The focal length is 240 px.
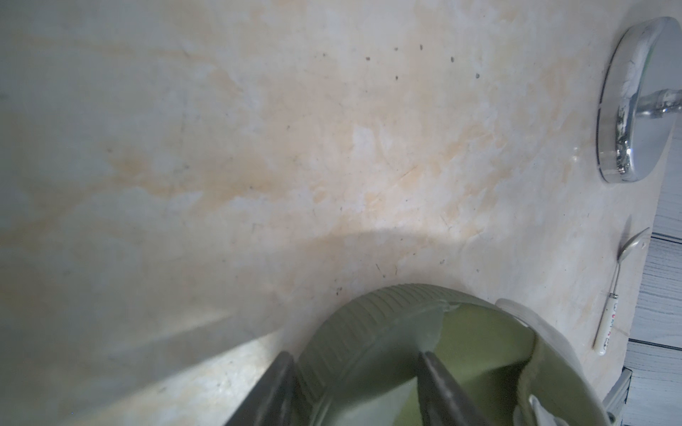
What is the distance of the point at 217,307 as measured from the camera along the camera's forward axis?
0.092 meters

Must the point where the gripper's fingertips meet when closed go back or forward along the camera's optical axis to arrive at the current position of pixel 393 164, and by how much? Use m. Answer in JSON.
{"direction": "forward", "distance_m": 0.026}

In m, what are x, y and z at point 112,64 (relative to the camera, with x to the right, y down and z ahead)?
(-0.067, -0.043, 0.067)

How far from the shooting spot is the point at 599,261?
0.301 metres

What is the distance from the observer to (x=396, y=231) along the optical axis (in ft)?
0.424

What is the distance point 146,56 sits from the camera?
0.071 metres

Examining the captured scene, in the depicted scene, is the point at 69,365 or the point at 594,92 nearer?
the point at 69,365

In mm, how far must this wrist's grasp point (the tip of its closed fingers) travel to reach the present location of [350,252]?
43

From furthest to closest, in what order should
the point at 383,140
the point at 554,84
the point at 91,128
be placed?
the point at 554,84
the point at 383,140
the point at 91,128

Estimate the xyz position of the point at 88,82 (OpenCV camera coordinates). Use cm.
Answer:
(-7.2, -3.7, 6.6)

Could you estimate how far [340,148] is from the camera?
10.5 centimetres

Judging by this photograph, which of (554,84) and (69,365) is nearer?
(69,365)

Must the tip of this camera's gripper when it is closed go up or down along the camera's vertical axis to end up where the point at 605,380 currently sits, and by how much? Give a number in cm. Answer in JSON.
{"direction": "down", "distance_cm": 21.1}

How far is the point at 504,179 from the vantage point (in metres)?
0.171

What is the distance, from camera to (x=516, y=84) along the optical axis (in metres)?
0.159

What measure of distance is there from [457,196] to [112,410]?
18.0 cm

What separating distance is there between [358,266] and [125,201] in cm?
9.1

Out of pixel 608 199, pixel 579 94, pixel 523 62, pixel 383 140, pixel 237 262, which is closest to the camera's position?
pixel 237 262

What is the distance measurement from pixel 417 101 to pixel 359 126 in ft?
0.122

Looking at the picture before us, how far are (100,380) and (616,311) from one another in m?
0.607

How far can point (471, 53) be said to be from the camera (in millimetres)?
135

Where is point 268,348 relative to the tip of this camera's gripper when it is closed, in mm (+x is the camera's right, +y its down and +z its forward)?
(-35, 0, 9)

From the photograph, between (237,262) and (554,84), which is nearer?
(237,262)

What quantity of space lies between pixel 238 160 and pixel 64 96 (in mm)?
44

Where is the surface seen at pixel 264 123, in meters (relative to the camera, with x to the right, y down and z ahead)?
(-0.031, -0.036, 0.089)

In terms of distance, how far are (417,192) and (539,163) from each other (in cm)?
13.3

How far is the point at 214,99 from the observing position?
8.0 cm
